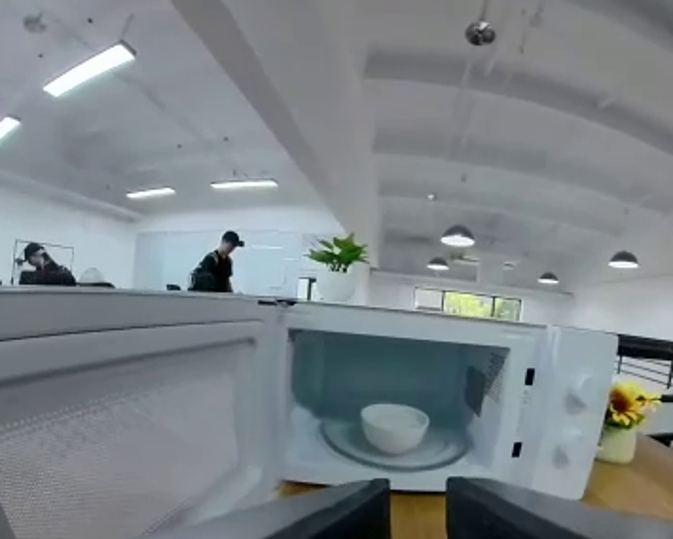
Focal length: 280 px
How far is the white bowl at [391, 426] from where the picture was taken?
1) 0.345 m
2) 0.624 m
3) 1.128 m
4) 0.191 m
1
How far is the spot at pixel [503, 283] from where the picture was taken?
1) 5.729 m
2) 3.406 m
1
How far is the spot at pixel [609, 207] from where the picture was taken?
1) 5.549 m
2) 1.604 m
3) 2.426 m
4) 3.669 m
4
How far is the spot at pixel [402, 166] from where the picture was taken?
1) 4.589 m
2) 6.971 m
1
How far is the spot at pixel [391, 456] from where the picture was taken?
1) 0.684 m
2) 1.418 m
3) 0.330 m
3
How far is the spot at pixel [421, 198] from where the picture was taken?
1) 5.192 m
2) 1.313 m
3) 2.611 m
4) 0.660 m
1
